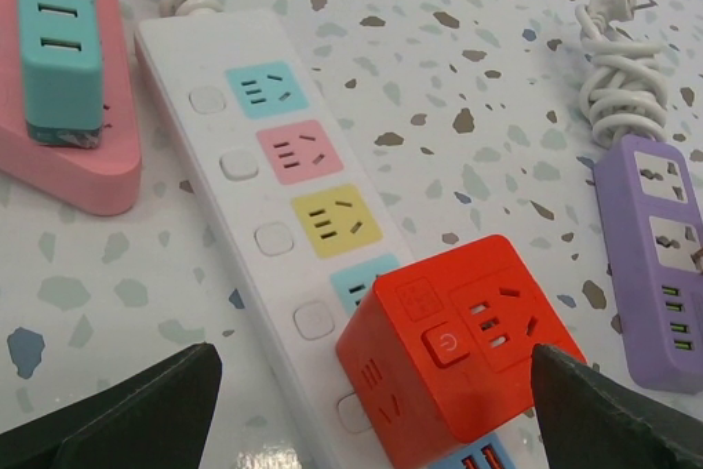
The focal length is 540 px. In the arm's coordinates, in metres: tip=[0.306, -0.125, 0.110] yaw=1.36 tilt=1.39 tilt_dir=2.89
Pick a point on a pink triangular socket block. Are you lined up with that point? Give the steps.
Pink triangular socket block: pixel (8, 140)
Spot straight below the gripper: (331, 422)
Offset right in the image ≈ -0.143 m
Offset up in the image ≈ 0.103 m
Image right, in the arm's axes = (cos(yaw), sin(yaw)) = (cos(1.36), sin(1.36)) = (0.209, 0.978)
Image up, in the arm's axes = (-sin(yaw), cos(yaw)) = (-0.978, 0.209)
Move = offset right × image right + offset up × image up = -0.143 × (0.209, 0.978) + 0.103 × (-0.978, 0.209) = (-0.131, -0.118) m
Target = tip + move = (0.306, -0.125) + (-0.131, -0.118) = (0.175, -0.243) m
Distance to move = √((-0.131)² + (-0.118)²) = 0.176 m
Lined up (within 0.02 m)? 0.176 ≥ 0.02, so no
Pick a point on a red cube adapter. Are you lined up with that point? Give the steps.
Red cube adapter: pixel (443, 346)
Spot straight below the gripper: (331, 422)
Offset right in the image ≈ 0.025 m
Offset up in the image ≈ 0.009 m
Image right, in the arm's axes = (cos(yaw), sin(yaw)) = (cos(1.36), sin(1.36)) = (0.209, 0.978)
Image up, in the arm's axes = (-sin(yaw), cos(yaw)) = (-0.978, 0.209)
Move = offset right × image right + offset up × image up = 0.025 × (0.209, 0.978) + 0.009 × (-0.978, 0.209) = (-0.004, 0.026) m
Target = tip + move = (0.306, -0.125) + (-0.004, 0.026) = (0.302, -0.099) m
Distance to move = √((-0.004)² + 0.026²) = 0.026 m
Lined up (within 0.02 m)? 0.026 ≥ 0.02, so no
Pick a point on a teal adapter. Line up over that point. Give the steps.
Teal adapter: pixel (61, 36)
Spot straight below the gripper: (331, 422)
Offset right in the image ≈ -0.117 m
Offset up in the image ≈ 0.118 m
Image right, in the arm's axes = (cos(yaw), sin(yaw)) = (cos(1.36), sin(1.36)) = (0.209, 0.978)
Image up, in the arm's axes = (-sin(yaw), cos(yaw)) = (-0.978, 0.209)
Move = offset right × image right + offset up × image up = -0.117 × (0.209, 0.978) + 0.118 × (-0.978, 0.209) = (-0.140, -0.090) m
Target = tip + move = (0.306, -0.125) + (-0.140, -0.090) = (0.166, -0.215) m
Distance to move = √((-0.140)² + (-0.090)²) = 0.166 m
Lined up already (within 0.02 m)? 0.166 ≥ 0.02, so no
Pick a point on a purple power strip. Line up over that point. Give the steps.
Purple power strip: pixel (670, 277)
Spot straight below the gripper: (331, 422)
Offset right in the image ≈ 0.183 m
Offset up in the image ≈ 0.093 m
Image right, in the arm's axes = (cos(yaw), sin(yaw)) = (cos(1.36), sin(1.36)) = (0.209, 0.978)
Image up, in the arm's axes = (-sin(yaw), cos(yaw)) = (-0.978, 0.209)
Move = offset right × image right + offset up × image up = 0.183 × (0.209, 0.978) + 0.093 × (-0.978, 0.209) = (-0.053, 0.198) m
Target = tip + move = (0.306, -0.125) + (-0.053, 0.198) = (0.253, 0.073) m
Distance to move = √((-0.053)² + 0.198²) = 0.205 m
Lined up already (within 0.02 m)? 0.205 ≥ 0.02, so no
